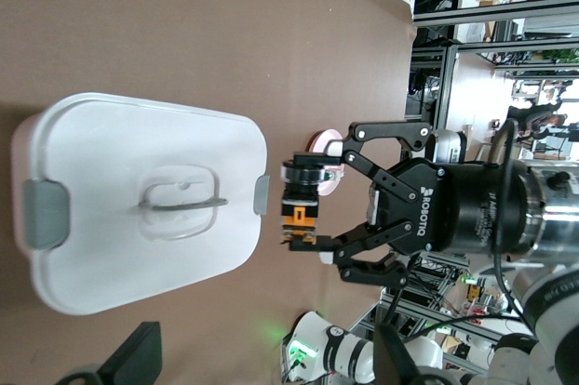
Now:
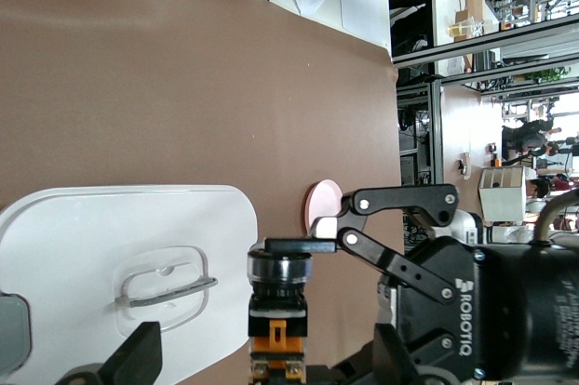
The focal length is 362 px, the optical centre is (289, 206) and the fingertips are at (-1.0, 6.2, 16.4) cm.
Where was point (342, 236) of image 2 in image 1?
[345, 155]
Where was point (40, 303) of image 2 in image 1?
[78, 194]
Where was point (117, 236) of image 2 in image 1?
[145, 147]
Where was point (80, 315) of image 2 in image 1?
[109, 211]
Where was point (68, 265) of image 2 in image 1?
[102, 165]
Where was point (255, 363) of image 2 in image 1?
[285, 231]
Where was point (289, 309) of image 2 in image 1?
[307, 200]
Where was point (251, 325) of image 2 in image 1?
[283, 209]
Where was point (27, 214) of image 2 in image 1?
[72, 112]
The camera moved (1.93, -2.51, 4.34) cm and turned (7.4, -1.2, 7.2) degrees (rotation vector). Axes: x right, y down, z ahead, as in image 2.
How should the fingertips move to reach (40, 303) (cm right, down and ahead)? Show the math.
Same point in image 1: (78, 194)
Lens distortion: small
Without the rotation = (78, 194) rotated by (-7.4, 1.2, -7.2) degrees = (89, 267)
Disparity in x = 89 - 40 = 49 px
Pixels from centre = 89 - 289 = -200 px
Depth = (focal length * move right - pixels from centre * move ahead) / disparity = (362 * 1.93 - (-200) * 4.34) / 49 = (698.66 - (-868)) / 49 = 1566.66 / 49 = 32.0 cm
Right of the camera: about -22.3 cm
Down from the camera: about 8.7 cm
From the fingertips = (right, down, depth) - fingertips = (-22.3, 8.7, 32.0) - (-1.0, 6.2, 16.4) = (-21.3, 2.5, 15.6) cm
Would the fingertips close on that exact spot? no
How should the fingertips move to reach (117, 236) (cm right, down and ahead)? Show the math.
Same point in image 1: (145, 147)
Lens distortion: small
Without the rotation = (145, 147) rotated by (-7.4, 1.2, -7.2) degrees = (152, 212)
Disparity in x = 152 - 117 = 35 px
Pixels from centre = 152 - 289 = -137 px
Depth = (focal length * move right - pixels from centre * move ahead) / disparity = (362 * 1.93 - (-137) * 4.34) / 35 = (698.66 - (-594.58)) / 35 = 1293.24 / 35 = 36.9 cm
Right of the camera: about -17.7 cm
Down from the camera: about 3.1 cm
From the fingertips = (right, down, depth) - fingertips = (-17.7, 3.1, 36.9) - (-1.0, 6.2, 16.4) = (-16.7, -3.1, 20.5) cm
Would the fingertips close on that exact spot? no
